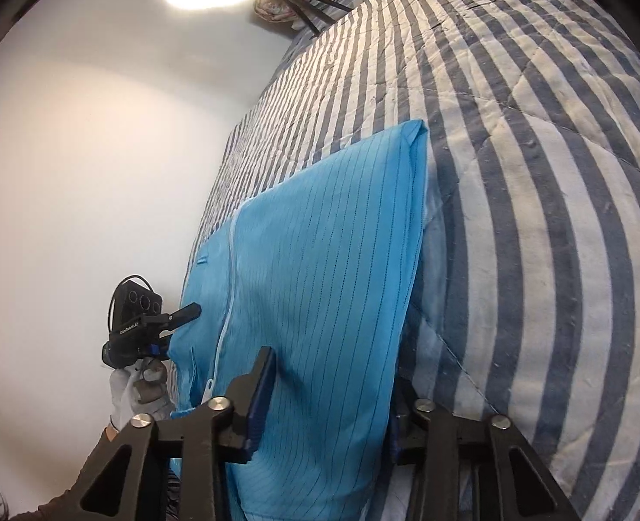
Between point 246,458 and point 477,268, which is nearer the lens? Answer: point 246,458
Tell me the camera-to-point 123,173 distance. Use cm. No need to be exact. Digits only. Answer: 51
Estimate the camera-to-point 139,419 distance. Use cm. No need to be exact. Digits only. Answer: 6
